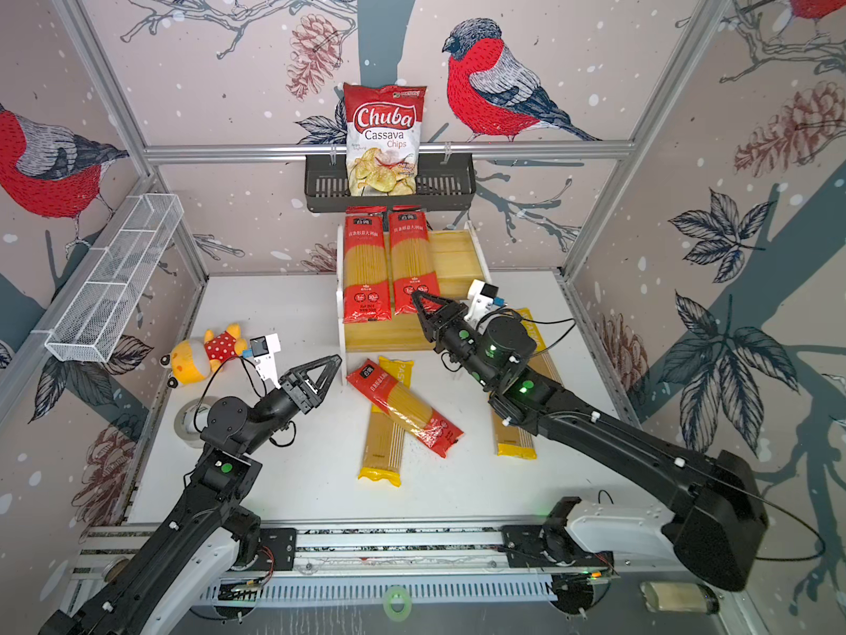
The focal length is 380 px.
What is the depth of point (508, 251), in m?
1.227
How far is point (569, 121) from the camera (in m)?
0.921
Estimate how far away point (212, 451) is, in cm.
59.6
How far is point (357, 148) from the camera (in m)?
0.881
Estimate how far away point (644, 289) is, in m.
0.929
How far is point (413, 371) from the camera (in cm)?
100.8
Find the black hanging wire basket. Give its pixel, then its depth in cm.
(447, 182), 95.8 cm
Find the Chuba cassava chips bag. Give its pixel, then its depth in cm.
(383, 125), 85.7 cm
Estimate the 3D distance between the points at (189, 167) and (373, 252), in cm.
58.0
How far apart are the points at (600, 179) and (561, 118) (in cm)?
22.5
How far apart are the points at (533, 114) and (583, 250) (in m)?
0.487
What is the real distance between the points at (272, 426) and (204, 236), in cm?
76.6
